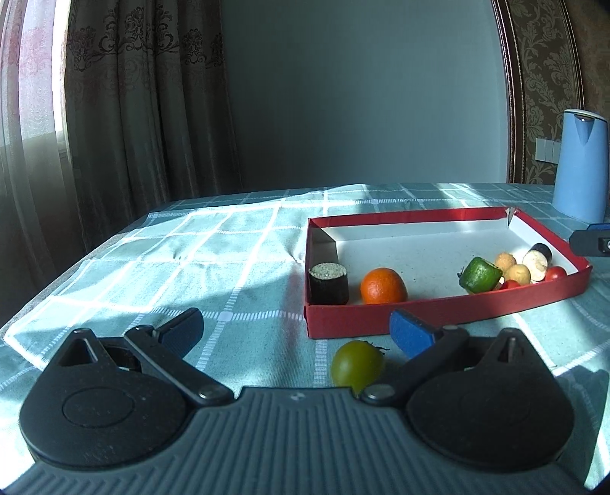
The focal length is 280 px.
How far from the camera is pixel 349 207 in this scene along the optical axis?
1.667ft

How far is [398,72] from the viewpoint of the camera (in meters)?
0.962

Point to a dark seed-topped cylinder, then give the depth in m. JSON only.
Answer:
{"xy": [328, 283], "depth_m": 0.234}

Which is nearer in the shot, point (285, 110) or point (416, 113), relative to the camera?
point (416, 113)

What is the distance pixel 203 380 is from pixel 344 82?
1236mm

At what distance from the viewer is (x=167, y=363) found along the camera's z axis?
7.2cm

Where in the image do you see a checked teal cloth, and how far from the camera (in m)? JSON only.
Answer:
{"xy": [213, 251], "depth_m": 0.380}

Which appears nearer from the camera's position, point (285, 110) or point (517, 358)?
point (517, 358)

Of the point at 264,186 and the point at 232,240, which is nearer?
the point at 232,240

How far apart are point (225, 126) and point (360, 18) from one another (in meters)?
0.806

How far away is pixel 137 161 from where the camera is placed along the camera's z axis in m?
0.772

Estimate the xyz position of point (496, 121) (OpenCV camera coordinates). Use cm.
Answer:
(81.6, -49.0, 87.8)

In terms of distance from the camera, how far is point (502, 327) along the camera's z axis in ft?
0.614

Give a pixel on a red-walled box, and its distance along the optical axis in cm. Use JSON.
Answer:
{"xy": [439, 310], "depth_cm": 19.3}

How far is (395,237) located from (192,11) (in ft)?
4.246

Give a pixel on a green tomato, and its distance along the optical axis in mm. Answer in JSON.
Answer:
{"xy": [356, 366], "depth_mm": 153}

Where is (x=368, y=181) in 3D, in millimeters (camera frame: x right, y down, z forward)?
(308, -260, 1196)

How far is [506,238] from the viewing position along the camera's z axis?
1.067 feet

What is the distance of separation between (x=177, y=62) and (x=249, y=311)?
101.8 cm

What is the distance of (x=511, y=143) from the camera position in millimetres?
805

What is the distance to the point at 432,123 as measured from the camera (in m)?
1.000
